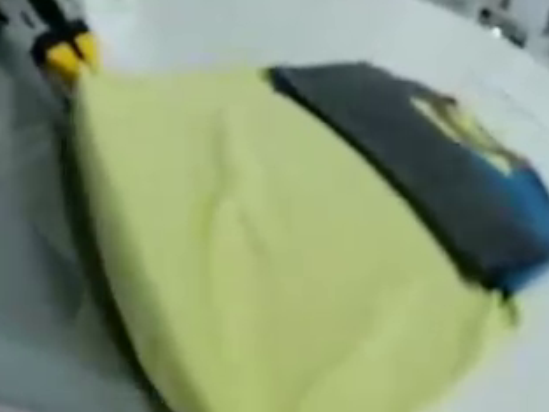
The vector from the yellow garment near (x=274, y=269) to the spot at (x=279, y=90) has a length of nine inches.
The straight-line distance between the spot at (x=502, y=162) and the spot at (x=304, y=114) is eight inches.
The picture puts the spot at (x=304, y=114) at a depth of thirteen inches.
The spot at (x=528, y=100) sits twenty inches from the camera.
In camera coordinates, the yellow garment near (x=274, y=269) has a depth of eight inches.
